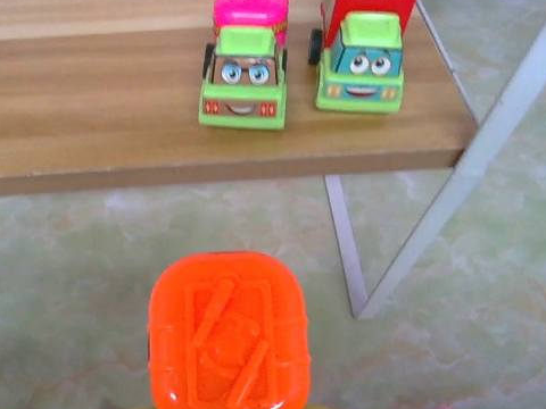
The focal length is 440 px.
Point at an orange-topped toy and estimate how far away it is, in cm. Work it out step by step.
Location: (230, 356)
Edges: (150, 349), (308, 343)
Span in pixels = sqrt((308 - 150)**2 + (349 - 343)**2) = 158 px
Real span ~ 2.4 cm
Distance = focal length * real span / span in pixels = 440 * 2.4 / 158 = 6.7 cm
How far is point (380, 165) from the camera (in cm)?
16.3
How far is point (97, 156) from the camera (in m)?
0.158
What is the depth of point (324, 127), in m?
0.163
